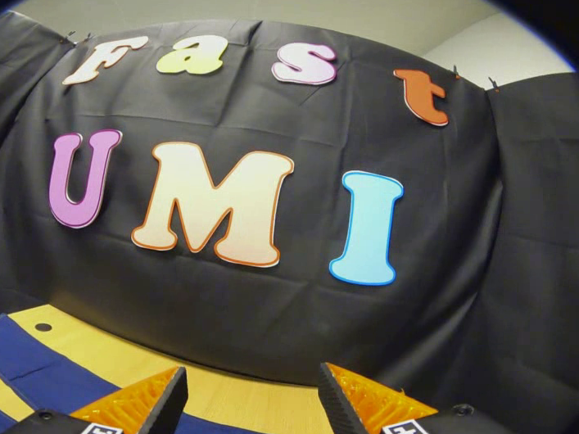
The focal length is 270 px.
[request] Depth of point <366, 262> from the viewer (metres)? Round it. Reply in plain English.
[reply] 0.58 metres from the camera.
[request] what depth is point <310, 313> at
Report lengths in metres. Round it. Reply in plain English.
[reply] It's 0.55 metres away.
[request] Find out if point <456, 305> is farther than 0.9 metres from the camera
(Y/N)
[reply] N
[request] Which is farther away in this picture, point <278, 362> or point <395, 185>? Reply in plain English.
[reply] I think point <395, 185>.
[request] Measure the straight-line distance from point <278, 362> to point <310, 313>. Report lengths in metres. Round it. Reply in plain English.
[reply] Somewhere around 0.16 metres.
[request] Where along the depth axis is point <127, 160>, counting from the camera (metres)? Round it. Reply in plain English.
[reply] Maybe 0.58 metres.
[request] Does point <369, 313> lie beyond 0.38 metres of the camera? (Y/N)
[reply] Y
